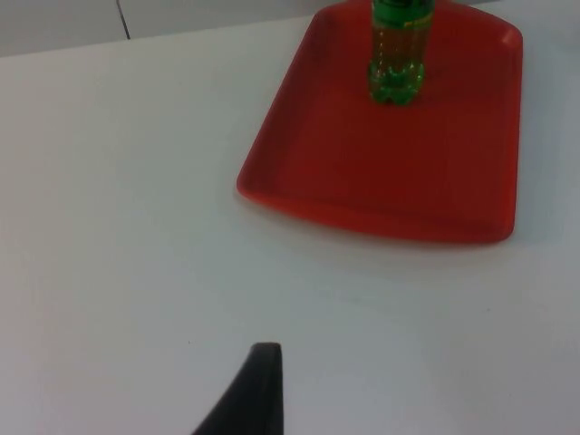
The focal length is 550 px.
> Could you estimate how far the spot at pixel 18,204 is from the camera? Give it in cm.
~53.8 cm
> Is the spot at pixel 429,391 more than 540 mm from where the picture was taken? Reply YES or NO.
NO
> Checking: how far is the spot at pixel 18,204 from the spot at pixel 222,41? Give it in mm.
~325 mm
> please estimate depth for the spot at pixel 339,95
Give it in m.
~0.624 m
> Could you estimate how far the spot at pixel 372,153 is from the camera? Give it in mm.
~562 mm
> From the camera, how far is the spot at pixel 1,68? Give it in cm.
~68.6 cm
